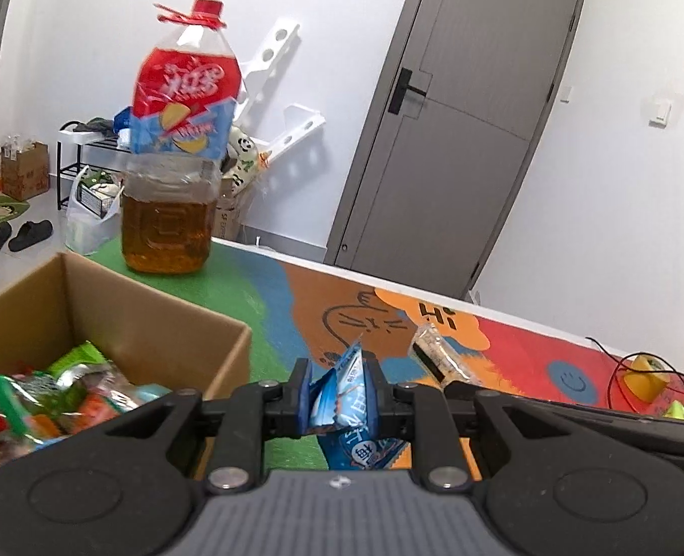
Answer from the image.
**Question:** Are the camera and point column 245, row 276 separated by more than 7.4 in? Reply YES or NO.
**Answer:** YES.

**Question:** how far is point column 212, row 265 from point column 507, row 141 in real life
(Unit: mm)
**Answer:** Roughly 1730 mm.

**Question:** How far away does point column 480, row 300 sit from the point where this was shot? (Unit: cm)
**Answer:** Roughly 194.0 cm.

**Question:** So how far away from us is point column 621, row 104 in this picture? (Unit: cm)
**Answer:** Roughly 101.9 cm.

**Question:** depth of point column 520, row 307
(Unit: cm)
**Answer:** Roughly 154.0 cm.

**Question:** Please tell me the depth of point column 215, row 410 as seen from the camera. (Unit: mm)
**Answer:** Roughly 93 mm.

